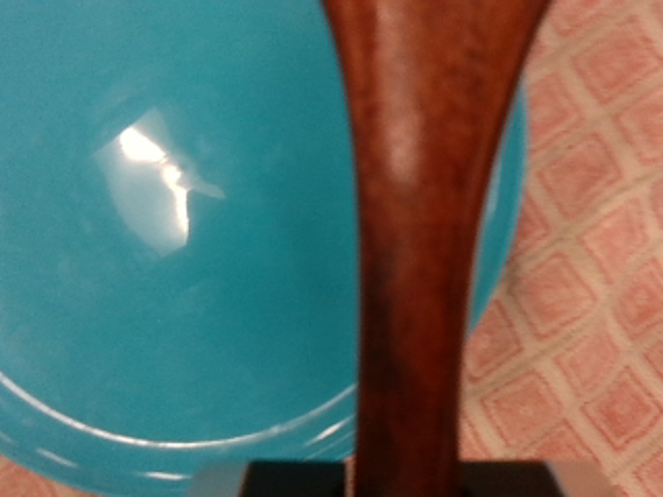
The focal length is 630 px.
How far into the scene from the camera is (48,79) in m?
0.168

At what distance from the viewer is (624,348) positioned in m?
0.174

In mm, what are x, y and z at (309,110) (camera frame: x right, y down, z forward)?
(-9, -36, 166)

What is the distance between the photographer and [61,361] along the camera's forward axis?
174 millimetres

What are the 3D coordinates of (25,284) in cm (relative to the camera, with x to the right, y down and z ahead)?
(-8.6, 1.0, 17.3)

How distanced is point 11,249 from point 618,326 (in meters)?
0.165

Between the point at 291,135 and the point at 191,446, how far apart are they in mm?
89

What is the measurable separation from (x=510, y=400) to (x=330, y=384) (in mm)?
48

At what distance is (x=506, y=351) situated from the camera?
171 mm

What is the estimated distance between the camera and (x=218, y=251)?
0.558ft

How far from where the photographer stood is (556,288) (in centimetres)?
16.5

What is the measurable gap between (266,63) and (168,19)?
0.028m

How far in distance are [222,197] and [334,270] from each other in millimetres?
36

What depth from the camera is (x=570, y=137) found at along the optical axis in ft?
0.552

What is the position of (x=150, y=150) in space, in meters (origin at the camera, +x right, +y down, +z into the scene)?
(-0.051, -0.026, 0.169)

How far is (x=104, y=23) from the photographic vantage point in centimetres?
16.7

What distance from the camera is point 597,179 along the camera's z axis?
164 millimetres
